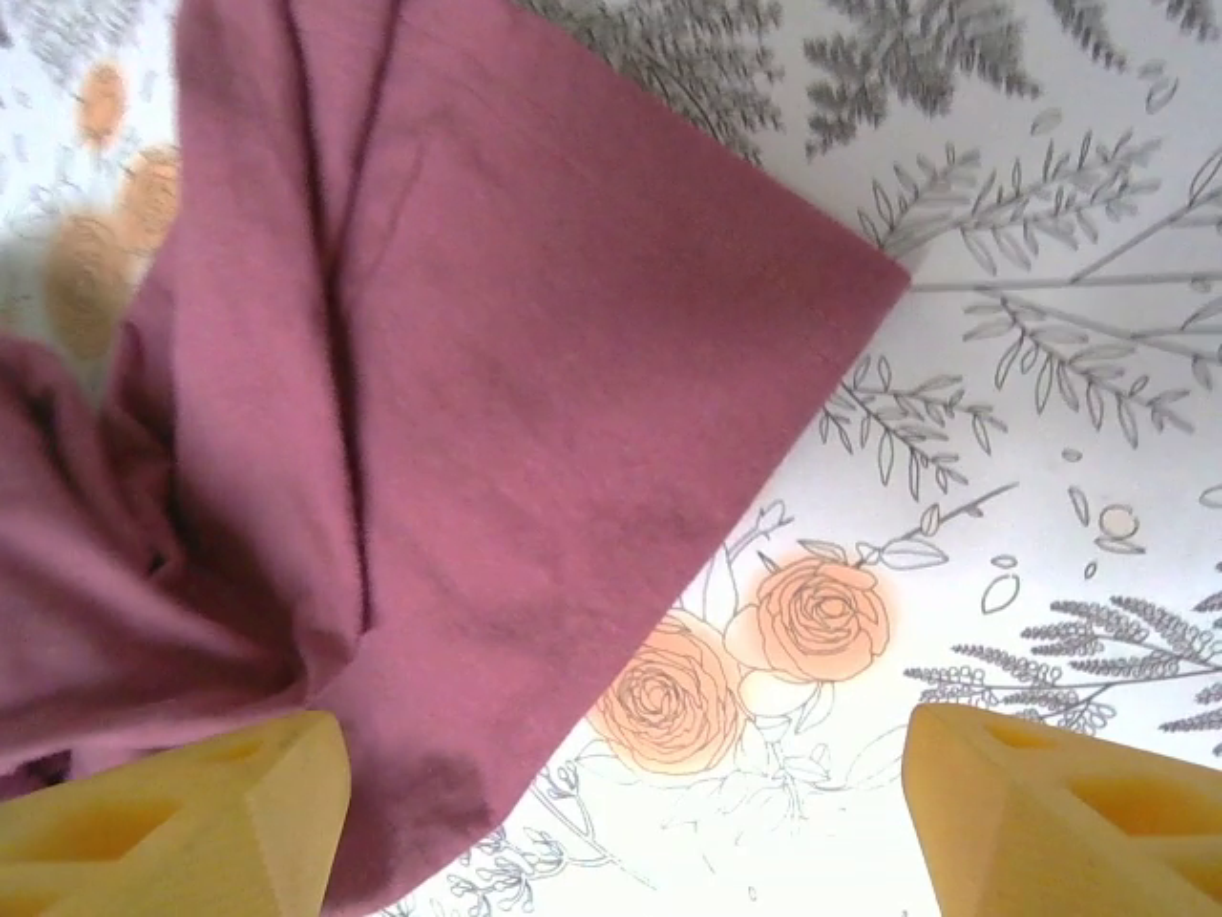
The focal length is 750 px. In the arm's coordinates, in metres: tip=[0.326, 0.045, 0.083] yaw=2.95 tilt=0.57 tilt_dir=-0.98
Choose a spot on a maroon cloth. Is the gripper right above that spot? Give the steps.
Maroon cloth: at (478, 344)
Spot straight below the gripper: (759, 611)
Gap right in the picture ≈ -0.068 m
Gap up in the picture ≈ 0.059 m
Picture right, in the arm's axes = (cos(yaw), sin(yaw)) = (cos(2.95), sin(2.95)) = (-0.982, 0.190)
Picture up, in the arm's axes = (-sin(yaw), cos(yaw)) = (-0.190, -0.982)
Move = gap right × picture right + gap up × picture up = -0.068 × (-0.982, 0.190) + 0.059 × (-0.190, -0.982) = (0.056, -0.071) m
Goal = tip + move = (0.326, 0.045) + (0.056, -0.071) = (0.382, -0.026) m
Length of the move = √(0.056² + (-0.071)²) = 0.090 m
Lined up (within 0.02 m)? 0.090 ≥ 0.02, so no
